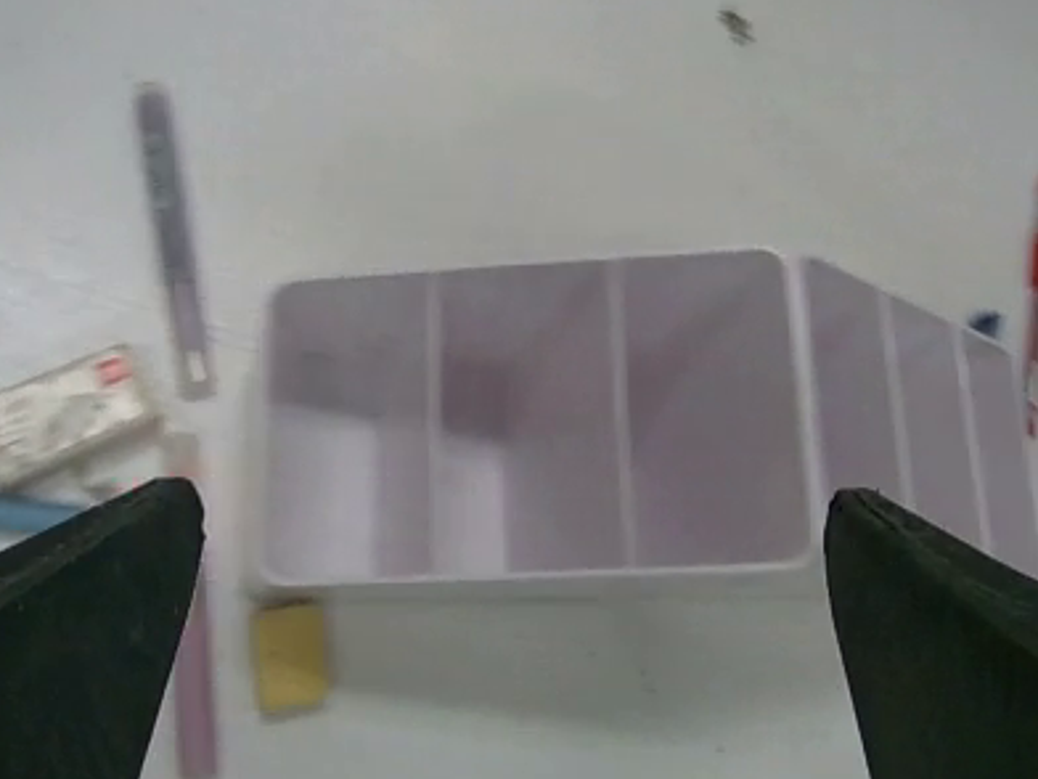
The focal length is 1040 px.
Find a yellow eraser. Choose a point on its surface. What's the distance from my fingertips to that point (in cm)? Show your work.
Where the fingertips would meet: pixel (507, 505), depth: about 14.9 cm
Yellow eraser: pixel (287, 634), depth: about 34.7 cm
Ahead = object depth - fingertip depth = 34.7 - 14.9 = 19.8 cm
Right of the fingertips: about -8.1 cm
Down from the fingertips: about 6.6 cm
Straight-line distance = sqrt(ahead^2 + right^2 + down^2) = sqrt(19.8^2 + (-8.1)^2 + 6.6^2) = 22.4 cm
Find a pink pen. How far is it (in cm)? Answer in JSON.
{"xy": [194, 669], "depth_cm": 34.1}
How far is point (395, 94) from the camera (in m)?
0.428
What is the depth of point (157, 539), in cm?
13.5
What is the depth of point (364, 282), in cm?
31.6
